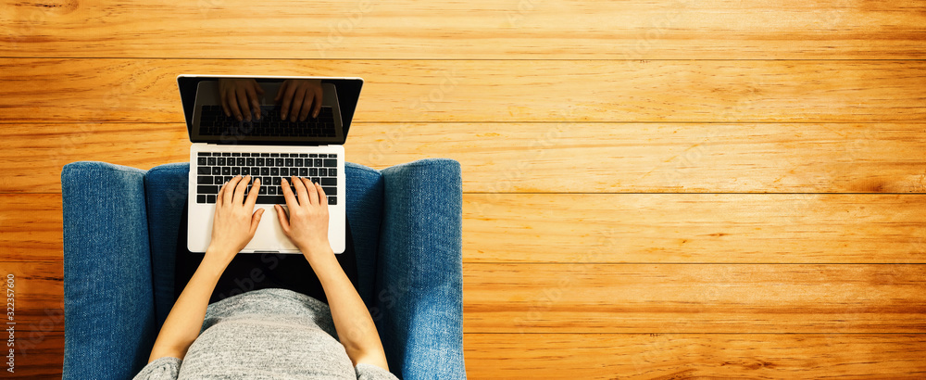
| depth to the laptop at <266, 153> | 1085 millimetres |
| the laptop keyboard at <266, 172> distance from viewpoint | 1084 millimetres |
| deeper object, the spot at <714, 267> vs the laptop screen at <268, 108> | the spot at <714, 267> |
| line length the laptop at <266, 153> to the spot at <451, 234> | 382 millimetres |
